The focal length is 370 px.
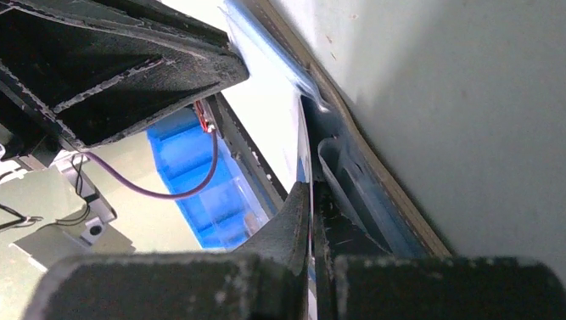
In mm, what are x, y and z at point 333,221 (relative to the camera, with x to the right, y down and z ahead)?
(14, 16, 97)

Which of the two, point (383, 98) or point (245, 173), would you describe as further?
point (245, 173)

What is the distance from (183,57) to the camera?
154 millimetres

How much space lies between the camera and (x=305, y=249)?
0.083 meters

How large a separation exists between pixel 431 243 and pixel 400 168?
0.021 meters

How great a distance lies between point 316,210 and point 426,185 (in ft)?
0.114

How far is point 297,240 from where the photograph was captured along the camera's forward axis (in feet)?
0.282

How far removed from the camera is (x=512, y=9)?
0.045 metres

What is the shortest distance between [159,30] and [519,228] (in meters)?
0.145

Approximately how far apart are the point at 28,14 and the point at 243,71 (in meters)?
0.081

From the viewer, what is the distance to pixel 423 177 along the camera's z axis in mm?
85

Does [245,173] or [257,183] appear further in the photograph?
[245,173]

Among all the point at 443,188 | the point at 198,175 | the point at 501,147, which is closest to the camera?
the point at 501,147

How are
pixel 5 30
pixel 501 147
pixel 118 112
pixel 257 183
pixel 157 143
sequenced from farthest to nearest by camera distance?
pixel 157 143
pixel 257 183
pixel 118 112
pixel 5 30
pixel 501 147

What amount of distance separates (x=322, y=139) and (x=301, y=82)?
2.2 centimetres

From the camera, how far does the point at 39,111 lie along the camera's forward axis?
0.155 metres

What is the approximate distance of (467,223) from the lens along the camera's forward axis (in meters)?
0.077

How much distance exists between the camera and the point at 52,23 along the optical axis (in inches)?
5.67

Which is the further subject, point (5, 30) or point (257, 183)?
point (257, 183)

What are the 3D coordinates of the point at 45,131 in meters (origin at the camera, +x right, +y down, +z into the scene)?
(-0.102, -0.012, 0.166)

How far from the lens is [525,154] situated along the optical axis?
0.178 feet

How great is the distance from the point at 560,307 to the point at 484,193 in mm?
41

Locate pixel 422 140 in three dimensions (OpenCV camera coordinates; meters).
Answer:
(0.031, -0.004, 0.079)
